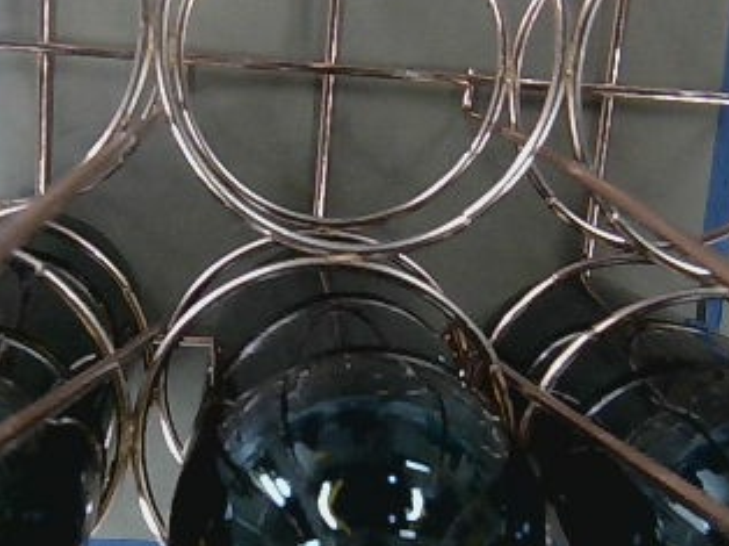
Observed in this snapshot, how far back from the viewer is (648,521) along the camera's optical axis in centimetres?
20.3

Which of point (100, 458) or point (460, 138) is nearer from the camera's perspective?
point (100, 458)

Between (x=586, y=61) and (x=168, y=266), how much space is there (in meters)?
0.145

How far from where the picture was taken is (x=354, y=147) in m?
0.344

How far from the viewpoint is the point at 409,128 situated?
0.344 meters

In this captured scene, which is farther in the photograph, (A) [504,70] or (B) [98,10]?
(B) [98,10]

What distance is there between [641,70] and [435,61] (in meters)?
0.065

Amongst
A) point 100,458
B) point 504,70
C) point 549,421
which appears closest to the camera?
point 100,458

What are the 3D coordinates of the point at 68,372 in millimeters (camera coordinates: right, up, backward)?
(-64, -22, -230)

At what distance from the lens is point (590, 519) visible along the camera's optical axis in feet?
0.722

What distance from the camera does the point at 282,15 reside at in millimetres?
336

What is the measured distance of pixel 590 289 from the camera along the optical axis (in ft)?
1.129

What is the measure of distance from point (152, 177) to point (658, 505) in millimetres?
197

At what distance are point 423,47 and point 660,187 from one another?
8.8cm

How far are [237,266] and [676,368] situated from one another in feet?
0.518

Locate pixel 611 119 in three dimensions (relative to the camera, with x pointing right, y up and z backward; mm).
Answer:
(77, 47, -348)

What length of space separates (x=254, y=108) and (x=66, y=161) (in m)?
0.061

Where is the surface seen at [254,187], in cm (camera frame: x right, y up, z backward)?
(-3.5, 2.7, -34.2)

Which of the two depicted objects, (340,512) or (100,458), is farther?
(100,458)

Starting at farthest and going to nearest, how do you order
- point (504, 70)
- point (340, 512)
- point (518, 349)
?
point (518, 349)
point (504, 70)
point (340, 512)

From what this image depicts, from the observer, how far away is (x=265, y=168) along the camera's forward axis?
1.122 ft

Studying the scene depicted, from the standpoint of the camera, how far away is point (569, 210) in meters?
0.351

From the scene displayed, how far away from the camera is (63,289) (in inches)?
10.09
